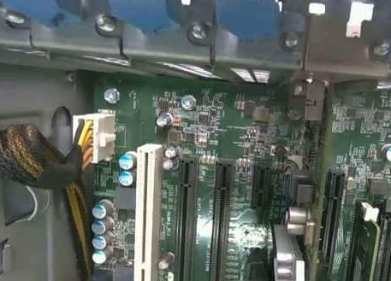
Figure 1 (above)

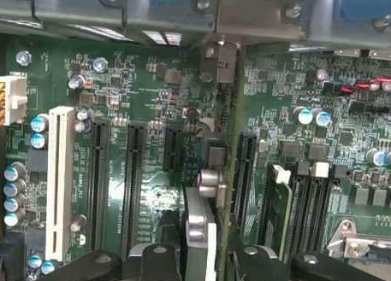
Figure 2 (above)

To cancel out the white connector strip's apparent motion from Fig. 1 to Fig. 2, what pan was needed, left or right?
left
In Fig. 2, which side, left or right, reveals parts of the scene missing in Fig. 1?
right
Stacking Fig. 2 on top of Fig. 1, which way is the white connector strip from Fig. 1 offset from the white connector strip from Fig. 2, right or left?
right
